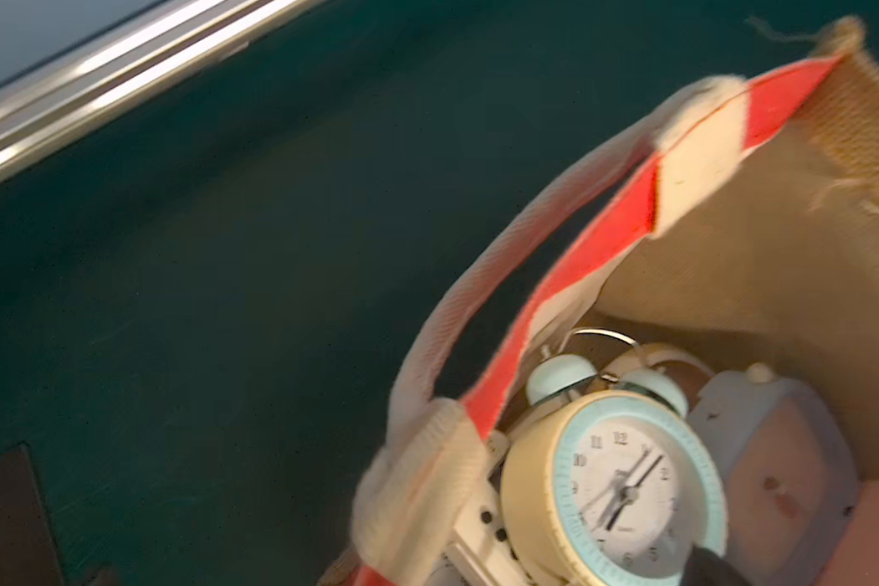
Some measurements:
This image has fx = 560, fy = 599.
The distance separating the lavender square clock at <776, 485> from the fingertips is 0.30 meters.
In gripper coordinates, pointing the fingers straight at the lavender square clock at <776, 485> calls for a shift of 0.20 meters to the right and 0.16 meters down.
